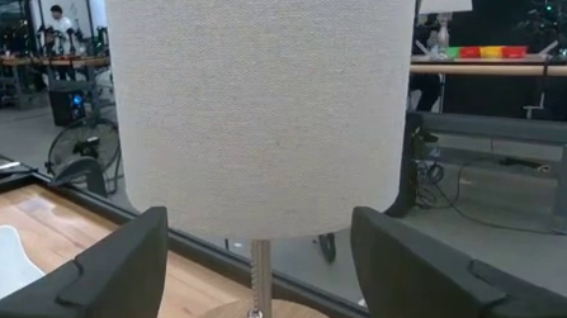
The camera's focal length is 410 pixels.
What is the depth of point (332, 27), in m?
0.173
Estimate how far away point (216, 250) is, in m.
0.472
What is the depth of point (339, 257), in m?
1.849
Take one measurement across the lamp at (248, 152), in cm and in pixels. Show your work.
Physical size: about 13.4 cm
Edges: (123, 152), (401, 152)
Apparent size = 401 - 123 = 278 px
